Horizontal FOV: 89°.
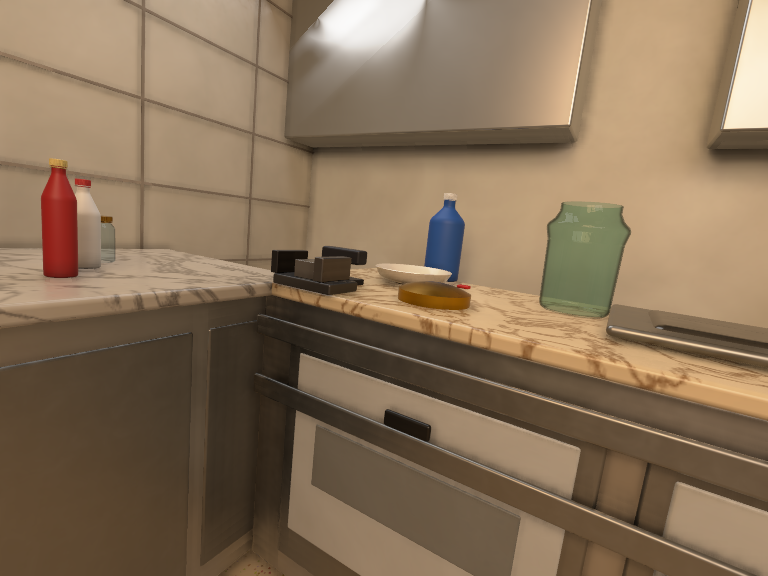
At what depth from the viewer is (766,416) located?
0.563m

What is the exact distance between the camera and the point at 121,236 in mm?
1445

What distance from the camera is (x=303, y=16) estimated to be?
6.192 feet

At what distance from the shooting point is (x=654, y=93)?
1.376 meters

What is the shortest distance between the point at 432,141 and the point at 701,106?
959 mm

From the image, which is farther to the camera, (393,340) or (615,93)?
(615,93)

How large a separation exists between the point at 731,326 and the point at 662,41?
3.503 ft

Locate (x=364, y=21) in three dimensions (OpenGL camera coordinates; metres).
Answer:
(-0.086, 1.171, -1.713)

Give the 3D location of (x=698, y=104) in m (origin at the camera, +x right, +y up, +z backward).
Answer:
(1.062, 0.619, -1.317)

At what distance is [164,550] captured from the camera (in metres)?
0.990

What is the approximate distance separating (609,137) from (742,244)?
22.27 inches

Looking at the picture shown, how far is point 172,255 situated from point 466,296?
1077 millimetres

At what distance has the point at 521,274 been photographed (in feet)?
5.452

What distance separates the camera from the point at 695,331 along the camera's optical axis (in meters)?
0.792

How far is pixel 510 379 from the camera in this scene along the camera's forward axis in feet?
2.564

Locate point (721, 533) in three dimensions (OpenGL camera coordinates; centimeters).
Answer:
(53.2, -38.7, -61.5)

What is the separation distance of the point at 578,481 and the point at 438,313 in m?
0.416

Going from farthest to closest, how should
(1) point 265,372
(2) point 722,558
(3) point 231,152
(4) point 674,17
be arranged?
(3) point 231,152 > (4) point 674,17 > (1) point 265,372 > (2) point 722,558

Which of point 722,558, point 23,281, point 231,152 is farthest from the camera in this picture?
point 231,152

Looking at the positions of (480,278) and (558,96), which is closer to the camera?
(558,96)

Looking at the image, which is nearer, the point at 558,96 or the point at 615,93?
the point at 558,96

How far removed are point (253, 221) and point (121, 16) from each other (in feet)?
2.909

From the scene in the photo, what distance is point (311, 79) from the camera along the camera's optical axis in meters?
1.892
